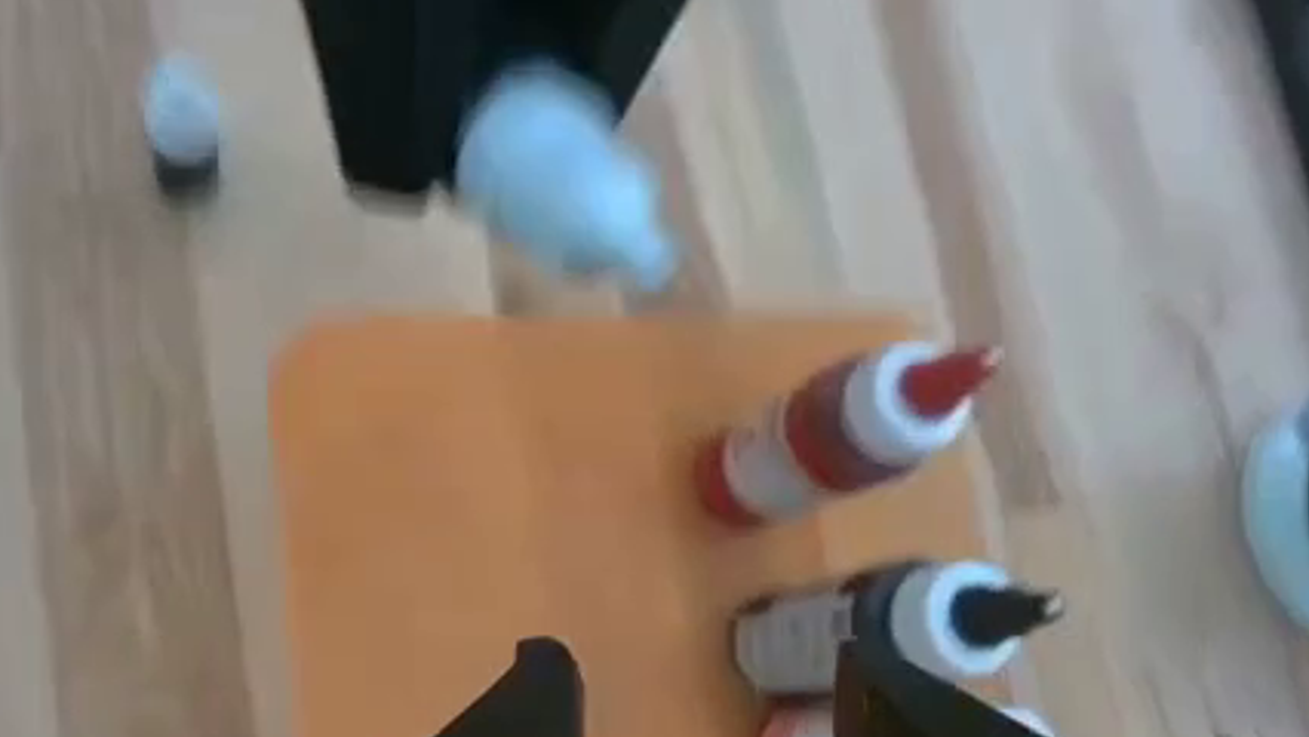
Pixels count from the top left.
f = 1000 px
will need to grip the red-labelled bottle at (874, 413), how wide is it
It measures about 1.2 inches.
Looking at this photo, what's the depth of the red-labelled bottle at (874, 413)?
9.5 inches or so.
